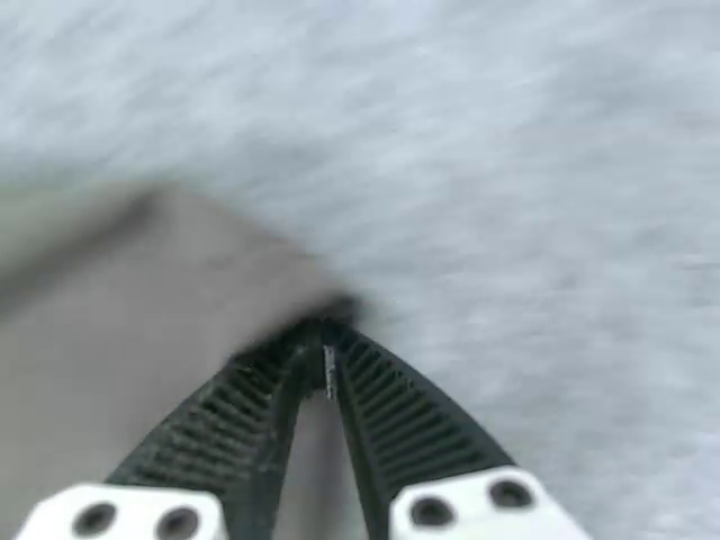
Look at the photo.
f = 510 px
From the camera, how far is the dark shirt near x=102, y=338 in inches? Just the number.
5.3
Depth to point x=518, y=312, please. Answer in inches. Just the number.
6.1
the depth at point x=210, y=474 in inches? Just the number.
3.3
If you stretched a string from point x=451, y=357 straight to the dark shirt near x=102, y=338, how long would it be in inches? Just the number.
3.9
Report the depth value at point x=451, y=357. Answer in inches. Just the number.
6.1
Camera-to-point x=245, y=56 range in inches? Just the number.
5.1
